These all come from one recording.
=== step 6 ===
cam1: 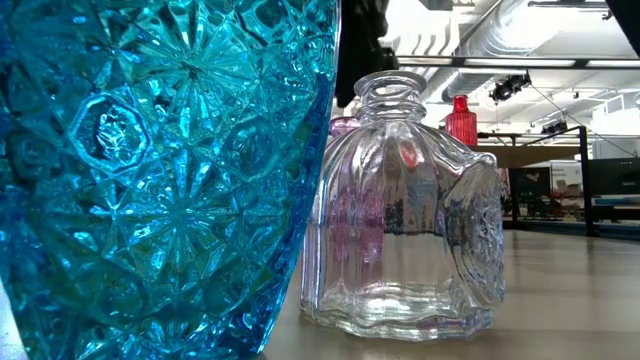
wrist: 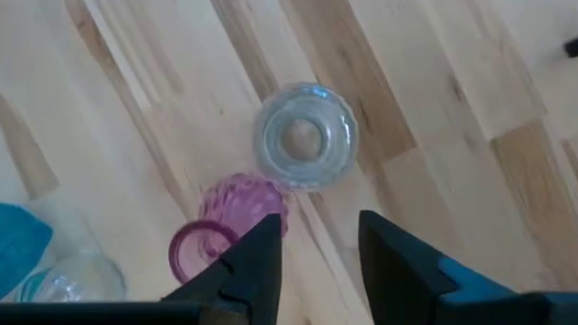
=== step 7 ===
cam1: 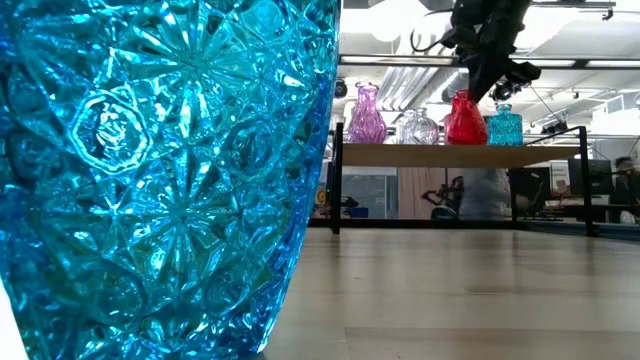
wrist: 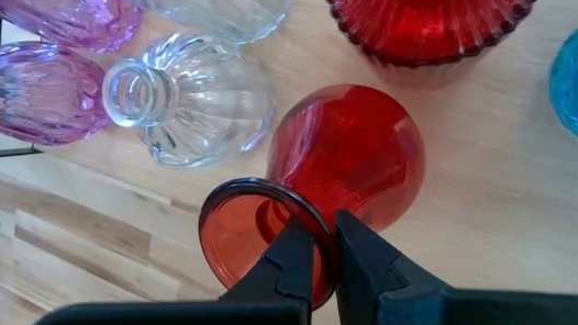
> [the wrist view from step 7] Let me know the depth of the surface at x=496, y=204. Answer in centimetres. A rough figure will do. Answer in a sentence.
I'd estimate 17 centimeters.
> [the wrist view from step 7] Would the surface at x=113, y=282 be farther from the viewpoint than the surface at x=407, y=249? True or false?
True
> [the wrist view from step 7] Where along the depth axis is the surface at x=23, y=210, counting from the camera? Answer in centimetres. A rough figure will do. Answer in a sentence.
The camera is 49 centimeters from the surface at x=23, y=210.
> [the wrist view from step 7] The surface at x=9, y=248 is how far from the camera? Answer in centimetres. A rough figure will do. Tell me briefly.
51 centimeters, roughly.
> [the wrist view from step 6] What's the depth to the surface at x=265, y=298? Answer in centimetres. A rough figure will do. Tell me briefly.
Depth: 7 centimeters.
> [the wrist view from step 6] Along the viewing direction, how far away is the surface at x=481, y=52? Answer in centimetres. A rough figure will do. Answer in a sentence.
It's roughly 25 centimeters from the lens.
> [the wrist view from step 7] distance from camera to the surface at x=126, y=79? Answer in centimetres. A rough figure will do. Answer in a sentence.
Its depth is about 14 centimeters.
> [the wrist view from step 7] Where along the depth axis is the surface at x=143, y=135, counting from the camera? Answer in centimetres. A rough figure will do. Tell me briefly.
About 17 centimeters from the camera.
